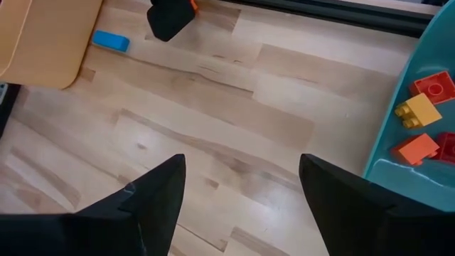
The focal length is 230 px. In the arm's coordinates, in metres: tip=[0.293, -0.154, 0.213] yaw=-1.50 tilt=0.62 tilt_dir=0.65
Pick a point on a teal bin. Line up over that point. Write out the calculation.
Teal bin: pixel (424, 182)
Spot straight below the gripper: (295, 162)
Error right in the image: about 0.142 m
Error up in the image: about -0.022 m
Image right, in the arm's axes = (cos(yaw), sin(yaw)) = (cos(-1.50), sin(-1.50)) = (0.071, -0.997)
Image up, in the arm's axes = (-sin(yaw), cos(yaw)) = (0.997, 0.071)
Move = error right * image right + error up * image up = 0.142 * (0.071, -0.997) + (-0.022) * (0.997, 0.071) = (-0.012, -0.143) m
Goal = tip + move = (0.293, -0.154) + (-0.012, -0.143) = (0.281, -0.297) m
Distance to move = sqrt((-0.012)^2 + (-0.143)^2) = 0.144 m
Lined up already (within 0.02 m)? 0.144 >= 0.02, so no
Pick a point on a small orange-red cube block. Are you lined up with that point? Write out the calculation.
Small orange-red cube block: pixel (419, 148)
Spot straight below the gripper: (295, 162)
Error right in the image: about 0.130 m
Error up in the image: about 0.016 m
Image right, in the arm's axes = (cos(yaw), sin(yaw)) = (cos(-1.50), sin(-1.50)) = (0.071, -0.997)
Image up, in the arm's axes = (-sin(yaw), cos(yaw)) = (0.997, 0.071)
Move = error right * image right + error up * image up = 0.130 * (0.071, -0.997) + 0.016 * (0.997, 0.071) = (0.025, -0.128) m
Goal = tip + move = (0.293, -0.154) + (0.025, -0.128) = (0.318, -0.282) m
Distance to move = sqrt(0.025^2 + (-0.128)^2) = 0.130 m
Lined up (within 0.02 m)? 0.130 >= 0.02, so no
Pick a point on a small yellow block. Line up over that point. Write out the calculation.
Small yellow block: pixel (417, 112)
Spot straight below the gripper: (295, 162)
Error right in the image: about 0.132 m
Error up in the image: about 0.054 m
Image right, in the arm's axes = (cos(yaw), sin(yaw)) = (cos(-1.50), sin(-1.50)) = (0.071, -0.997)
Image up, in the arm's axes = (-sin(yaw), cos(yaw)) = (0.997, 0.071)
Move = error right * image right + error up * image up = 0.132 * (0.071, -0.997) + 0.054 * (0.997, 0.071) = (0.063, -0.128) m
Goal = tip + move = (0.293, -0.154) + (0.063, -0.128) = (0.356, -0.282) m
Distance to move = sqrt(0.063^2 + (-0.128)^2) = 0.143 m
Lined up already (within 0.02 m)? 0.143 >= 0.02, so no
